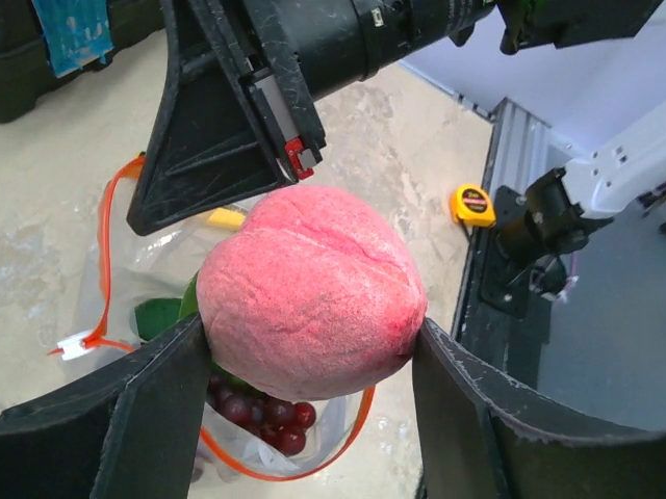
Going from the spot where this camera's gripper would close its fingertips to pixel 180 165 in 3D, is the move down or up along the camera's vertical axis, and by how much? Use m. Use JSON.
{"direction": "up", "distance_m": 0.064}

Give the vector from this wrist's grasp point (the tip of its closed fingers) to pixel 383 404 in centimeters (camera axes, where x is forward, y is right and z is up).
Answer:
(31.6, 5.9, -13.6)

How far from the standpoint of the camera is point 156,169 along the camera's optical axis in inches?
8.26

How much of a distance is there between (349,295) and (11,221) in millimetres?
414

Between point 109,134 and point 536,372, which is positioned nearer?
point 109,134

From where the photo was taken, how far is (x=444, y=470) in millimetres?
100

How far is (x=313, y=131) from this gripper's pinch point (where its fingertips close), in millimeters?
90

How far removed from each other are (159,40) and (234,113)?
1.425 feet

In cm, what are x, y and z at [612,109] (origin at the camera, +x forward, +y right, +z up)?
(71.7, 45.2, 22.6)

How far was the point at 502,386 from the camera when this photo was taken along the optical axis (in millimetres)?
88

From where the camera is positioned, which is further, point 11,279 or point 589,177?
point 589,177

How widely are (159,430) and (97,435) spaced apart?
2.7 centimetres

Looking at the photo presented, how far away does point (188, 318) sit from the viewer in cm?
13.6

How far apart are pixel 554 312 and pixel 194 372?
23.11 inches

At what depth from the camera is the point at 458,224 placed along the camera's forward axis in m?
0.611

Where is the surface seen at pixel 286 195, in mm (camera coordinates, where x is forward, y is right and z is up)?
(143, -15, 17)

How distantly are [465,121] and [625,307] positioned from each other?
369 millimetres

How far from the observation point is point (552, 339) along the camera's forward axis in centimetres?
57.7

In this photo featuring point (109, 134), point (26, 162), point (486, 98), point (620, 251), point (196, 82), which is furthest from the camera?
point (486, 98)

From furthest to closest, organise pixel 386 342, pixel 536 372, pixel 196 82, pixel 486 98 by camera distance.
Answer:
pixel 486 98 > pixel 536 372 > pixel 196 82 > pixel 386 342

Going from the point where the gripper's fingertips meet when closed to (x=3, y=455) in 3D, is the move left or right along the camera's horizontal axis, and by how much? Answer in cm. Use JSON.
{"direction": "left", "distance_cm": 3.1}

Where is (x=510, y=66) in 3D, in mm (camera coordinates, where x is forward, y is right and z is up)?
(718, 286, 296)

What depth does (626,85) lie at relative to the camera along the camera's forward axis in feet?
2.224

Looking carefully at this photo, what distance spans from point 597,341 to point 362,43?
581 mm

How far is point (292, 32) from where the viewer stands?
0.597 ft

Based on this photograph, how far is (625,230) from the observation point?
0.731 m
